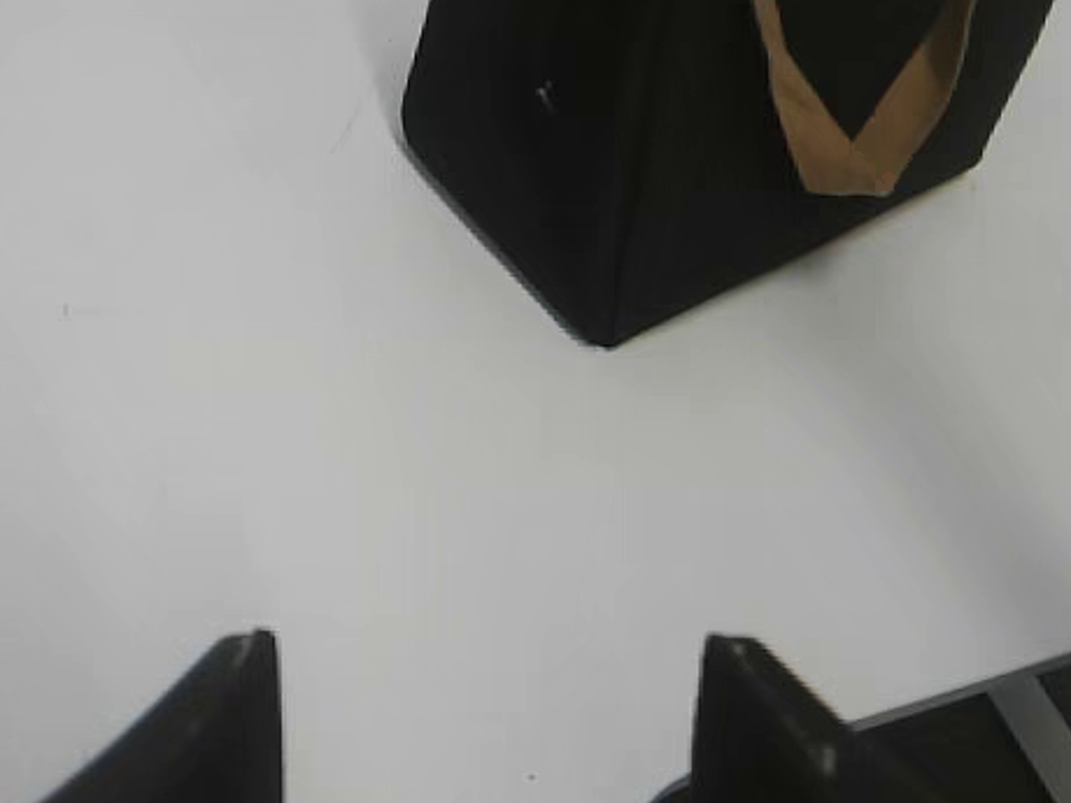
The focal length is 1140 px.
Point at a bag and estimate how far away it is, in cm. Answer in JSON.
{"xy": [653, 103], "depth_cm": 39.2}
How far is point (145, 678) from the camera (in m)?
0.356
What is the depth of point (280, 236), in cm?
47.8
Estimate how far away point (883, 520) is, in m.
0.426
